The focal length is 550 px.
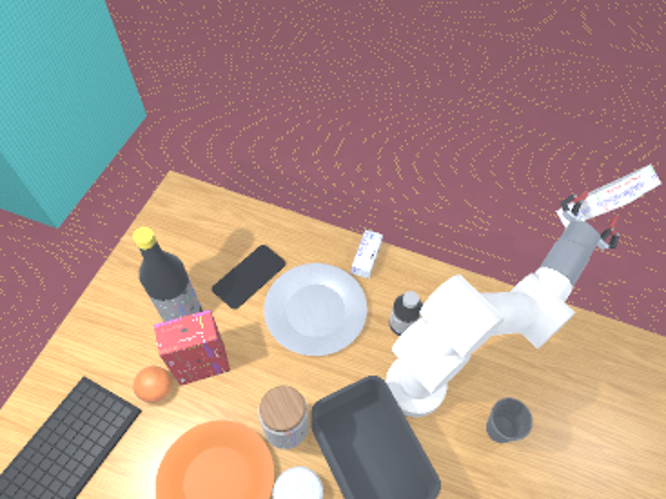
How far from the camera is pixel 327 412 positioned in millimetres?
1028

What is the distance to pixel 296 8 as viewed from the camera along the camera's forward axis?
107.03 inches

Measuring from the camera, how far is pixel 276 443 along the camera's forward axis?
37.73 inches

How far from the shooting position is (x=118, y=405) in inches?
40.06

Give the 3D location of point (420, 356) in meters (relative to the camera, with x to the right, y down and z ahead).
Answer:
(0.142, 0.172, 0.866)

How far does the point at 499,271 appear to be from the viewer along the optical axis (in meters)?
1.965

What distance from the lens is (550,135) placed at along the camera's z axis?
2330 mm

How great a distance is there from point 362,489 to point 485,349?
37.2cm

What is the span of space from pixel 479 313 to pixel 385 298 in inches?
14.77

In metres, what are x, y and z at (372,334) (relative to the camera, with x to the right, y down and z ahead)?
(0.085, 0.175, 1.116)

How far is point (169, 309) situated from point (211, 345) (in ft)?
0.397

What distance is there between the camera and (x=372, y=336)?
1114mm

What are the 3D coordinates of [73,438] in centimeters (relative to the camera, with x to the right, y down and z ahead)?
(-45.1, 33.2, 98.9)

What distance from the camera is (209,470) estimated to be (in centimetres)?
97.1

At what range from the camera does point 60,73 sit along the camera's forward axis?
5.908 feet

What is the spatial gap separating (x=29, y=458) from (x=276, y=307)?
1.627 ft
